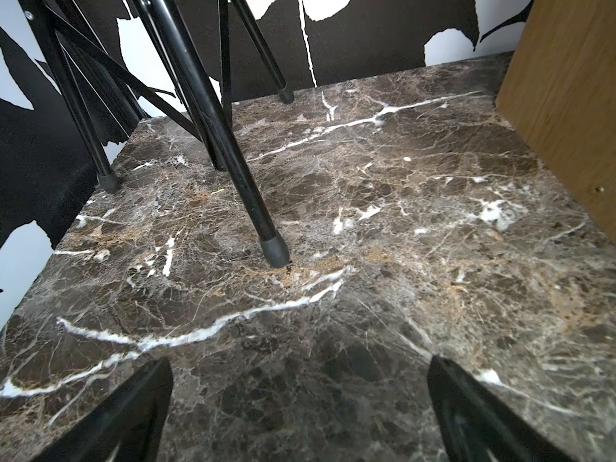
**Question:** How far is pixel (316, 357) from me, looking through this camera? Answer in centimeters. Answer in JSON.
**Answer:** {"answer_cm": 15.9}

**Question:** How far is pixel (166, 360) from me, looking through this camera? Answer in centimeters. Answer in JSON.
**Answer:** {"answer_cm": 9.3}

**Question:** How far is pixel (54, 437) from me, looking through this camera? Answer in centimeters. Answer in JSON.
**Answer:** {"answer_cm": 15.5}

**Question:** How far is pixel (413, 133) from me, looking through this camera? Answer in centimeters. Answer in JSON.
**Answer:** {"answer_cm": 27.1}

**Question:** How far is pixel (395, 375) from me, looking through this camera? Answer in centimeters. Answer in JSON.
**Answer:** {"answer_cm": 14.8}

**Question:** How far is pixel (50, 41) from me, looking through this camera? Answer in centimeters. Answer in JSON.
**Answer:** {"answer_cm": 18.3}

